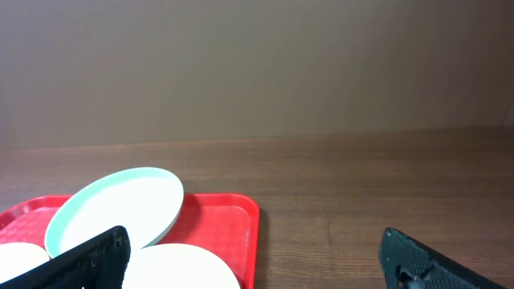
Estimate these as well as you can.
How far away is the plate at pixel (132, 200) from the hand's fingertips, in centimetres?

roughly 38.0 centimetres

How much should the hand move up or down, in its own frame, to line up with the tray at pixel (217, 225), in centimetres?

18.5 centimetres down

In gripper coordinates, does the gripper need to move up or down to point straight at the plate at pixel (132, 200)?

down

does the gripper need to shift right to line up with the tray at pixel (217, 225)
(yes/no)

no

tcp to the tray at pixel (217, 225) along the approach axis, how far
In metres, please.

roughly 0.213 metres

